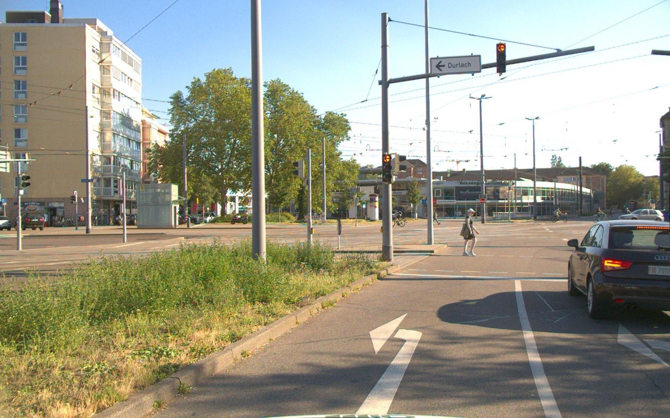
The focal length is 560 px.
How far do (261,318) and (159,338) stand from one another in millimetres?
1341

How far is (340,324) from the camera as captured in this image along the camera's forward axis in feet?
24.6

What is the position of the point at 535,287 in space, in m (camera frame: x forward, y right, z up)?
(11.61, 4.01, -1.62)

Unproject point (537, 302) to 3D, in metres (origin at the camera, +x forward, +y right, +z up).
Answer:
(9.58, 3.35, -1.57)

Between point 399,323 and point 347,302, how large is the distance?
1.72 m

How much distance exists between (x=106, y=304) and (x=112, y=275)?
54cm

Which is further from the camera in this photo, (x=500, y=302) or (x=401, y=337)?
(x=500, y=302)

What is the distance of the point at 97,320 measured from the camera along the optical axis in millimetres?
7246

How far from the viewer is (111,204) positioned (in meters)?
73.9

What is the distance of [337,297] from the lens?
30.1 feet

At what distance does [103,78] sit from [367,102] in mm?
58641

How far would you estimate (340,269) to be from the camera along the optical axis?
44.2 feet

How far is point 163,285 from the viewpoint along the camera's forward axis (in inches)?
307

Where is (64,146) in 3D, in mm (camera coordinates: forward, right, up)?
(66422, -32579, 6653)

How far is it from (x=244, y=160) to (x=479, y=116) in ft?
100

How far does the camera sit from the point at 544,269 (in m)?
15.2

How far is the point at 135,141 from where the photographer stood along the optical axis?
262 ft

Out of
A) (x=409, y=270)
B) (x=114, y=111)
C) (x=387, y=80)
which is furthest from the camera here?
(x=114, y=111)

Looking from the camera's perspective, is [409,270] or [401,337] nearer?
[401,337]

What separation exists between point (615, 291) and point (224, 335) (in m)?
5.36

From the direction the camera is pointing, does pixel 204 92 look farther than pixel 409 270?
Yes

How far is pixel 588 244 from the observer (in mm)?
9595

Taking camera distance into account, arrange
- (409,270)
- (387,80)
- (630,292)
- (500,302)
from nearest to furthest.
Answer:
(630,292)
(500,302)
(409,270)
(387,80)
